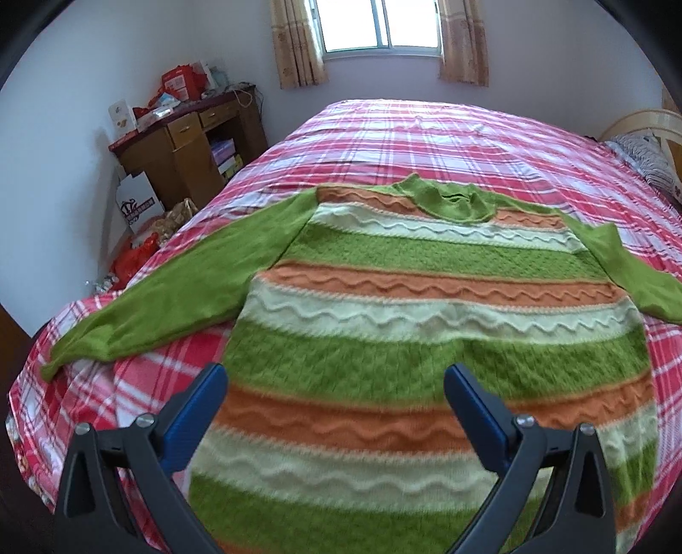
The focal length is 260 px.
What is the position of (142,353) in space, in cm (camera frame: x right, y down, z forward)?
(-18.6, 6.1, 20.0)

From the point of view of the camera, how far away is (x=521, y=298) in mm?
185

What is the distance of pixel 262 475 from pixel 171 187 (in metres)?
1.68

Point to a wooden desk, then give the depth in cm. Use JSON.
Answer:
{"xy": [187, 141], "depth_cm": 118.0}

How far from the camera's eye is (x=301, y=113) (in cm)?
181.9

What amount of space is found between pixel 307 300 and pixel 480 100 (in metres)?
2.19

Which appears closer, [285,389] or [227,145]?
[285,389]

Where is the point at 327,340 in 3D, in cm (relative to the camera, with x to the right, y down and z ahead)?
(-0.4, 3.6, 18.6)

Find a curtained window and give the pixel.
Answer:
(379, 25)

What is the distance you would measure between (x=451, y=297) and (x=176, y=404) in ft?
0.66

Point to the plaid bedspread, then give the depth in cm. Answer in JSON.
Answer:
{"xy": [426, 136], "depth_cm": 51.5}

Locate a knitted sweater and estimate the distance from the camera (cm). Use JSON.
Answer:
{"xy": [426, 307], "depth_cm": 19.2}

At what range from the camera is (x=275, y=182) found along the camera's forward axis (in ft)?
1.25

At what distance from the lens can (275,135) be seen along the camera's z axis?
6.524ft

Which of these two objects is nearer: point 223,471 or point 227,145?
point 223,471

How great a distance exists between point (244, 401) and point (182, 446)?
99mm

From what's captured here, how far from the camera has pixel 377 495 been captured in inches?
4.62

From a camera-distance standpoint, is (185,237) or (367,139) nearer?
(185,237)

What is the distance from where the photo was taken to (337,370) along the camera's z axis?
17.1cm

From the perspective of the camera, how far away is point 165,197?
1.36 meters

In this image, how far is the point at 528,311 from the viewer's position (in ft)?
0.57
